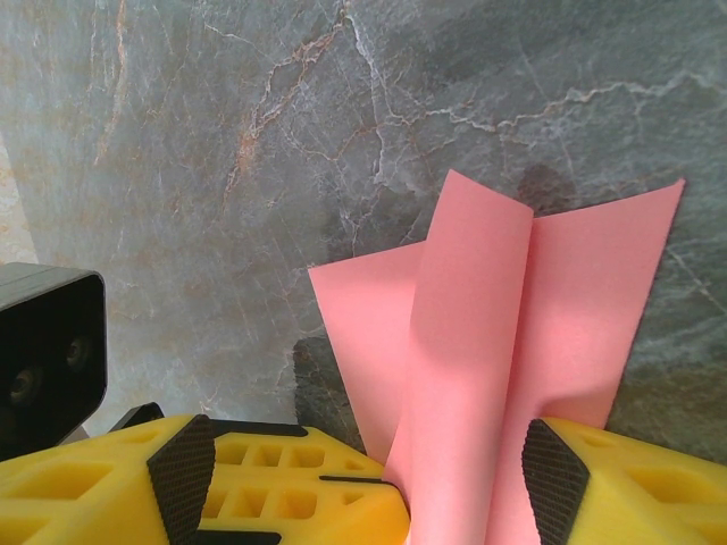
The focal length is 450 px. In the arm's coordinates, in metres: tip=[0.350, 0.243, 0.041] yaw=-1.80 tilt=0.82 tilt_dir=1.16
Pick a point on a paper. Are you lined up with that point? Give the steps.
Paper: at (420, 317)
Going straight down, the gripper lands at: (406, 412)
Gap right in the image ≈ 0.004 m
Gap up in the image ≈ 0.027 m
Image right, in the arm's axes = (cos(yaw), sin(yaw)) = (cos(-1.80), sin(-1.80)) = (-0.227, -0.974)
Image up, in the arm's axes = (-sin(yaw), cos(yaw)) = (0.974, -0.227)
Move = gap right × image right + gap up × image up = 0.004 × (-0.227, -0.974) + 0.027 × (0.974, -0.227) = (0.025, -0.010) m
Target = tip + move = (0.350, 0.243) + (0.025, -0.010) = (0.375, 0.233) m
Length of the move = √(0.025² + (-0.010)²) = 0.027 m
Lined up (within 0.02 m)? 0.027 ≥ 0.02, so no
